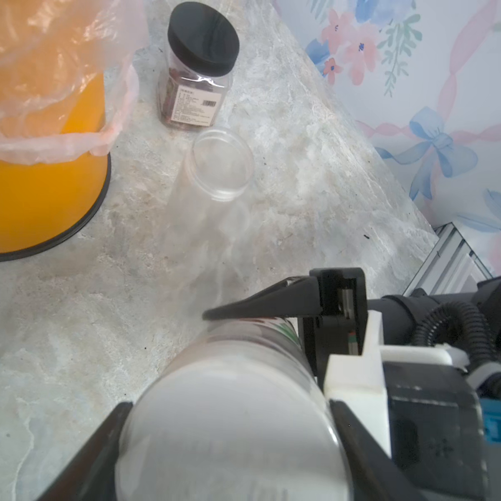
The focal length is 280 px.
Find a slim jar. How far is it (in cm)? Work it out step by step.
Location: (196, 79)
Edges: (166, 61), (230, 72)
Size in pixels = sqrt((230 - 166)**2 + (72 - 61)**2) = 65 px
Real size ~ 7.7 cm
Distance = focal length * real size / size in pixels = 280 * 7.7 / 65 = 33.2 cm
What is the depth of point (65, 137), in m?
0.18
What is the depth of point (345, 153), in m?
0.54
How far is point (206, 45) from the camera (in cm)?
32.1
